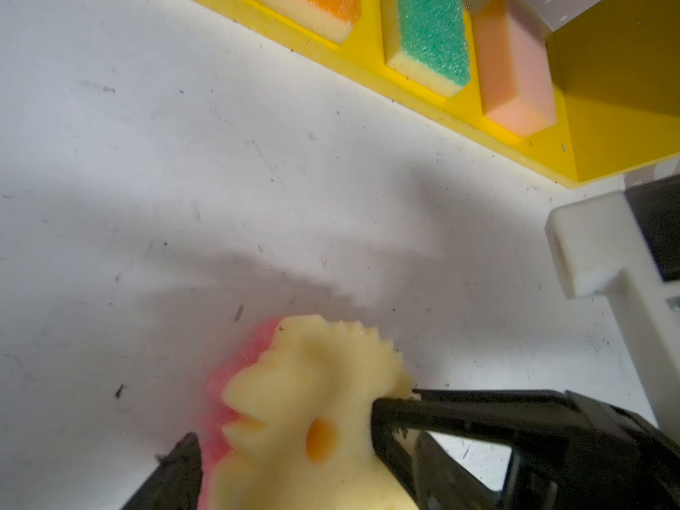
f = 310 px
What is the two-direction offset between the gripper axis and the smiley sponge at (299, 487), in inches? left by 0.0; down by 1.2
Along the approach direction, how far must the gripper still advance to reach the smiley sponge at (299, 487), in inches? 0.3
